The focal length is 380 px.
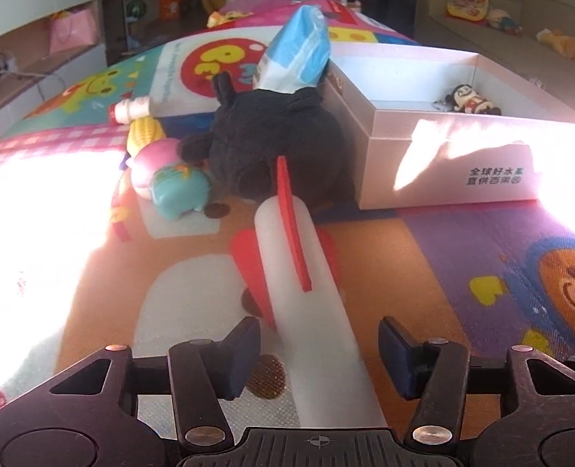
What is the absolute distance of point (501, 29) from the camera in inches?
59.47

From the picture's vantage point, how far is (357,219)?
23.7 cm

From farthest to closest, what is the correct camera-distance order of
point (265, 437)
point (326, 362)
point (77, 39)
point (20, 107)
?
1. point (77, 39)
2. point (20, 107)
3. point (326, 362)
4. point (265, 437)

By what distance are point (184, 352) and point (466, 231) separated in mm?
197

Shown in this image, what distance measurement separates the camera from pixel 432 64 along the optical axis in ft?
1.22

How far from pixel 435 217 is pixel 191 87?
306 millimetres

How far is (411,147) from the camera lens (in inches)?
8.47

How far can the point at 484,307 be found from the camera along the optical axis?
0.18 m

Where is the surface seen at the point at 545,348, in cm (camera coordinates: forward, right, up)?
(15.6, 12.8, -5.8)

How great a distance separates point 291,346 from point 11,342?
0.15 meters

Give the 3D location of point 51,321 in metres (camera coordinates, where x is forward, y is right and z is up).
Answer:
(0.174, -0.126, -0.046)

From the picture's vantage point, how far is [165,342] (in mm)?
169

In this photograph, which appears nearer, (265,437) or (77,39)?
(265,437)

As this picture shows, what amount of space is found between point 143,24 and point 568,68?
129.58 inches

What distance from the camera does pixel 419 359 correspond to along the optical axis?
102 millimetres

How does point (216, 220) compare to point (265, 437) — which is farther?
point (216, 220)

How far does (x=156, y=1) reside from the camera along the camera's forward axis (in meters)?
3.61

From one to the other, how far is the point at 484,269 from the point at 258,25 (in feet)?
1.50

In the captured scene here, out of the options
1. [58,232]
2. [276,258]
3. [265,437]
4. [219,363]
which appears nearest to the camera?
[265,437]

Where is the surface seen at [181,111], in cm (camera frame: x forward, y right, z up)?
(37.4, -11.1, 12.5)

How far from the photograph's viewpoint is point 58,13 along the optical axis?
1.79 meters

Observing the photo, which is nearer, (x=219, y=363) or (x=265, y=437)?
(x=265, y=437)

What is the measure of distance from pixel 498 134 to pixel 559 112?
11.8 cm
